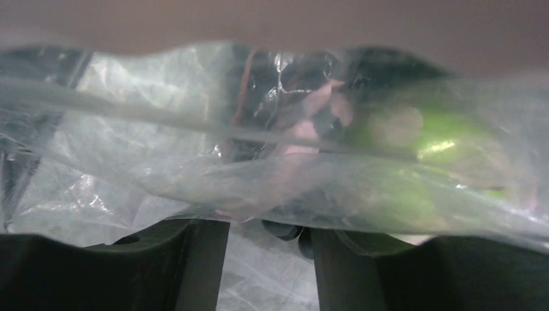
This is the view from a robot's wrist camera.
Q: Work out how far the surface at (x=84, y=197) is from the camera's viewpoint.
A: I'd say 14.6 centimeters.
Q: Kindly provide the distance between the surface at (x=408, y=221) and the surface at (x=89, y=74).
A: Just about 19.7 centimeters.
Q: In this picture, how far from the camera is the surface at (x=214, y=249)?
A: Close to 11.2 centimeters.
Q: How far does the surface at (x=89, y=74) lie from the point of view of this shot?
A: 13.6 centimeters, roughly.
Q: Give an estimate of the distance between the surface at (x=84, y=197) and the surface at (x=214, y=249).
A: The distance is about 8.5 centimeters.
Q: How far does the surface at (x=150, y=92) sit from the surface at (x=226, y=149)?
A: Around 4.9 centimeters.
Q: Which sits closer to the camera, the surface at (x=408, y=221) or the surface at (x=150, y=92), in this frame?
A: I'd say the surface at (x=150, y=92).
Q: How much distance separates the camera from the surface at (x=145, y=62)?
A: I'd estimate 14.2 centimeters.
